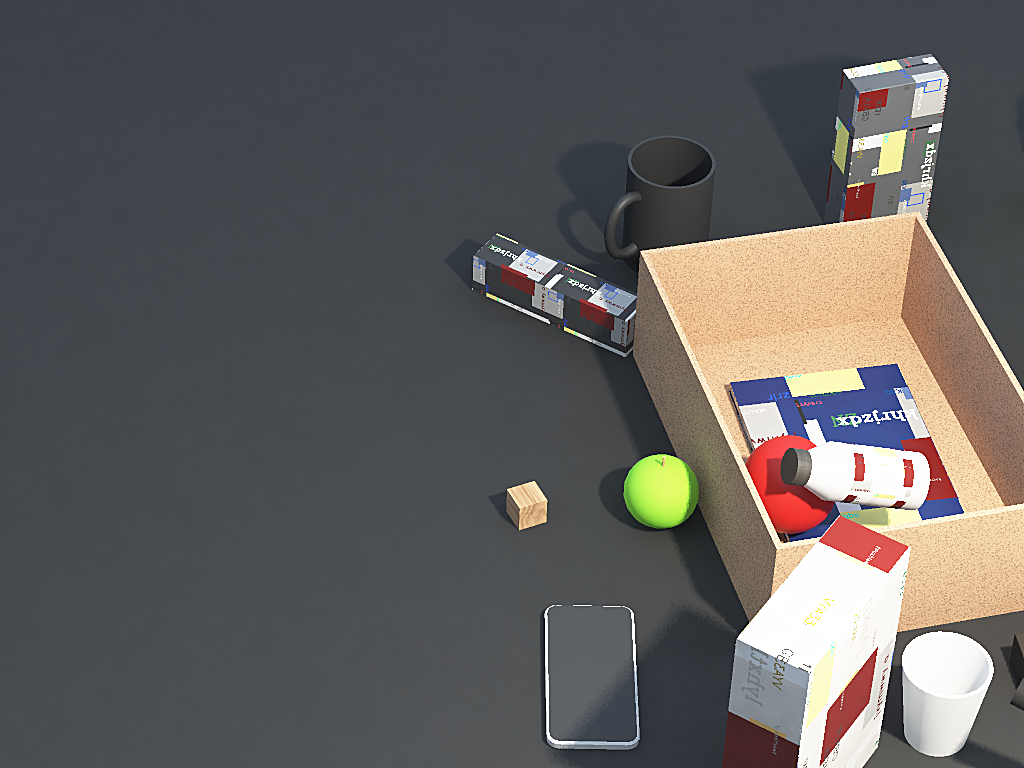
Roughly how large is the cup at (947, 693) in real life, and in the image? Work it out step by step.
True size ≈ 9.6 cm
Opposite edges: (947, 632), (947, 755)
Size in the image = 755 − 632 = 123 px
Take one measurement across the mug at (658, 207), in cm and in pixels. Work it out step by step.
True size ≈ 10.7 cm
Opposite edges: (655, 248), (665, 136)
Size in the image = √((665 − 655)² + (248 − 136)²) = 112 px
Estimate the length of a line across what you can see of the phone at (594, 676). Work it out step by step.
True size ≈ 7.3 cm
Opposite edges: (545, 678), (636, 676)
Size in the image = √((636 − 545)² + (678 − 676)²) = 91 px
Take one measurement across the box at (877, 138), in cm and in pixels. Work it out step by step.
True size ≈ 9.8 cm
Opposite edges: (835, 134), (937, 146)
Size in the image = √((937 − 835)² + (146 − 134)²) = 103 px
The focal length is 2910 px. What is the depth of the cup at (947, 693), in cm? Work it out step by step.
Distance = focal length × true size / size in the image = 2910 × 9.6 / 123 = 227.1 cm
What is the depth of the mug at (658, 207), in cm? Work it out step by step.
Distance = focal length × true size / size in the image = 2910 × 10.7 / 112 = 278.0 cm
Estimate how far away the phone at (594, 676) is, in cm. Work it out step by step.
Distance = focal length × true size / size in the image = 2910 × 7.3 / 91 = 233.4 cm
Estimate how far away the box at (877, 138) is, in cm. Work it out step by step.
Distance = focal length × true size / size in the image = 2910 × 9.8 / 103 = 276.9 cm
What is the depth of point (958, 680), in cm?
228.2
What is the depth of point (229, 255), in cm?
271.5
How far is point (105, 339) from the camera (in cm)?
262.0
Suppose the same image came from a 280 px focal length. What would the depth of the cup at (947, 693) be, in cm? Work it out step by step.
Distance = focal length × true size / size in the image = 280 × 9.6 / 123 = 21.9 cm
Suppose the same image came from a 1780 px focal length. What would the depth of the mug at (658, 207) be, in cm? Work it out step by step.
Distance = focal length × true size / size in the image = 1780 × 10.7 / 112 = 170.1 cm
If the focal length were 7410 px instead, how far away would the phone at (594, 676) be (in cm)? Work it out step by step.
Distance = focal length × true size / size in the image = 7410 × 7.3 / 91 = 594.4 cm
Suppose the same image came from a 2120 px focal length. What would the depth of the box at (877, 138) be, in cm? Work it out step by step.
Distance = focal length × true size / size in the image = 2120 × 9.8 / 103 = 201.7 cm
